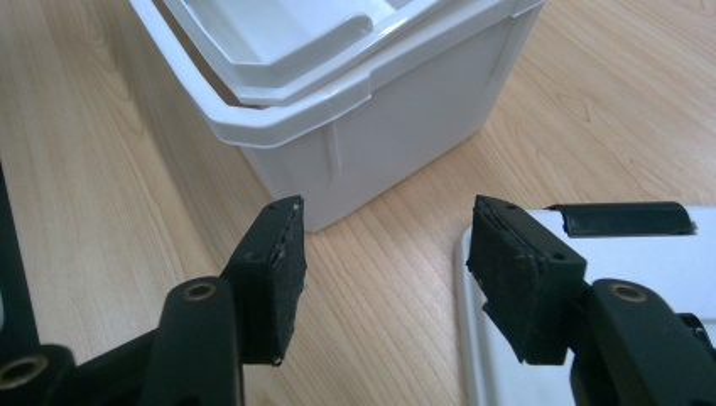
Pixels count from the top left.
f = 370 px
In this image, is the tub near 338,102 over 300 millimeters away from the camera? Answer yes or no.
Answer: no
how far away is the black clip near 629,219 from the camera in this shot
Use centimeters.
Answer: Roughly 20.4 centimeters.
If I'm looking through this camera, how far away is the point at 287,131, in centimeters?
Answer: Its depth is about 12.3 centimeters.
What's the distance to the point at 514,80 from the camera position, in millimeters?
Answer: About 288 millimeters.
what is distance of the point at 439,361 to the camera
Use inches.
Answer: Close to 8.0 inches.
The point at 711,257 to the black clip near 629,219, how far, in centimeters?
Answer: Roughly 4.2 centimeters in a straight line.
